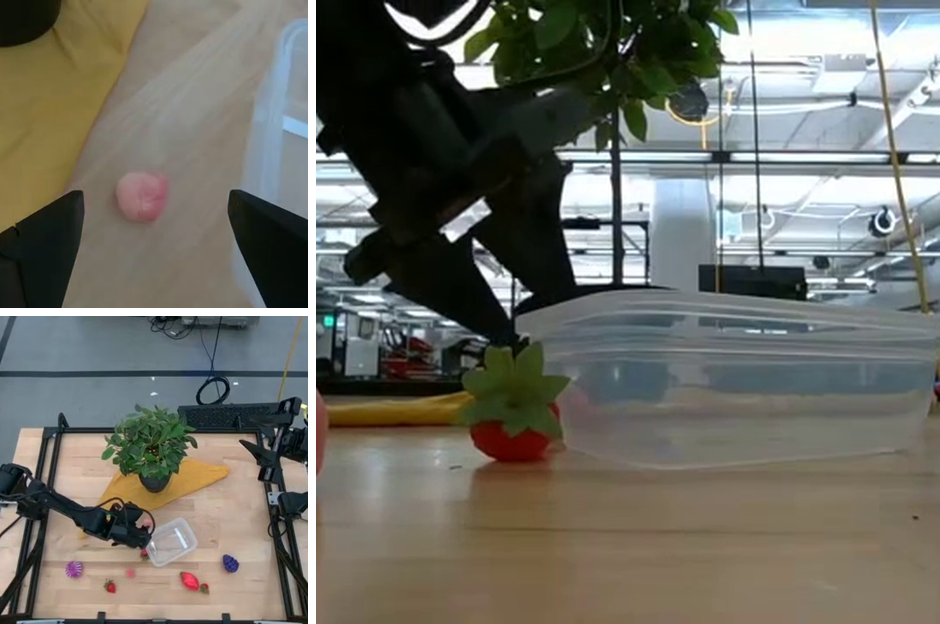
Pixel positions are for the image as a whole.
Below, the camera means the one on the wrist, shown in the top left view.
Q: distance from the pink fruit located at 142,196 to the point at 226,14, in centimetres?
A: 17.1 centimetres
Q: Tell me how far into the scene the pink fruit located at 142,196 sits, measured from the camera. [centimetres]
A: 15.3 centimetres
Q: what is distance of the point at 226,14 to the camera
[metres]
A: 0.232 metres
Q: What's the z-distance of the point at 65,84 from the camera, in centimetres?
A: 17.2 centimetres
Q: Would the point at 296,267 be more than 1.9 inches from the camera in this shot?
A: yep
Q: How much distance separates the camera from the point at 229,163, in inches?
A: 7.3 inches
